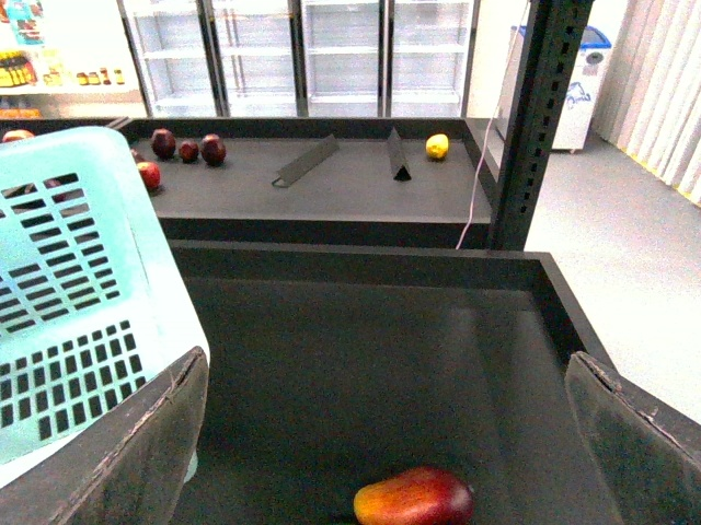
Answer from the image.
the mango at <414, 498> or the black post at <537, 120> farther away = The black post
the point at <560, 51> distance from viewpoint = 597 mm
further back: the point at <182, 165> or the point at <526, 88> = The point at <182, 165>
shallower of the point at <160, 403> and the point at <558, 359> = The point at <160, 403>
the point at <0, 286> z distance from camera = 389 mm
